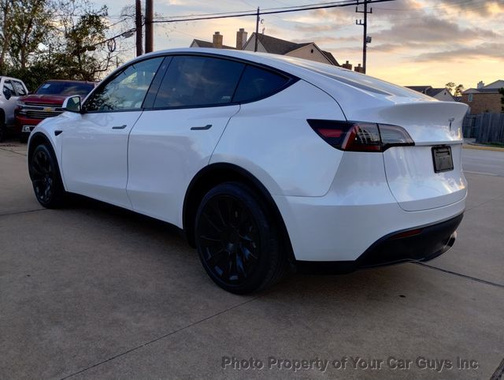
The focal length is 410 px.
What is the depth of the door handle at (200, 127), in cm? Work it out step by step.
Edge pixels: (190, 129), (212, 126)
True size ≈ 14.2 cm
Size in the image = sqrt((212 - 190)^2 + (129 - 126)^2) = 22 px
Depth = focal length * true size / size in the image = 410 * 14.2 / 22 = 264.6 cm
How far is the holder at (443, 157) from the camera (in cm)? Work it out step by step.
Edge pixels: (440, 145), (444, 172)
True size ≈ 16.3 cm
Size in the image = sqrt((444 - 440)^2 + (172 - 145)^2) = 27 px
Depth = focal length * true size / size in the image = 410 * 16.3 / 27 = 247.5 cm
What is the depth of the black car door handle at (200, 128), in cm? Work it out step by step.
Edge pixels: (190, 129), (212, 126)
True size ≈ 14.0 cm
Size in the image = sqrt((212 - 190)^2 + (129 - 126)^2) = 22 px
Depth = focal length * true size / size in the image = 410 * 14.0 / 22 = 260.9 cm
